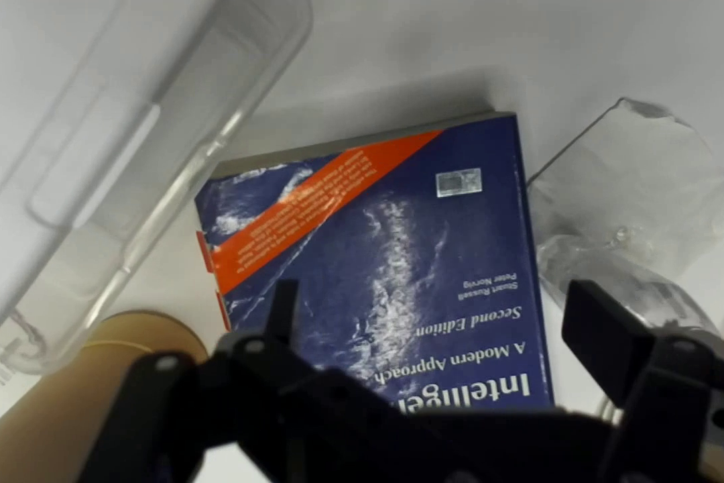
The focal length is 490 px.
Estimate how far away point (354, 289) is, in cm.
29.1
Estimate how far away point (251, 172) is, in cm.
27.4
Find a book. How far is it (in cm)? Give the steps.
Location: (387, 254)
Opposite edges: (219, 301), (535, 258)
Apparent size = √((535 - 219)² + (301 - 258)²) = 319 px
Physical size ≈ 18.8 cm
Depth = focal length · physical size / apparent size = 490 · 18.8 / 319 = 28.9 cm
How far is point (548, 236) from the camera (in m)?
0.33
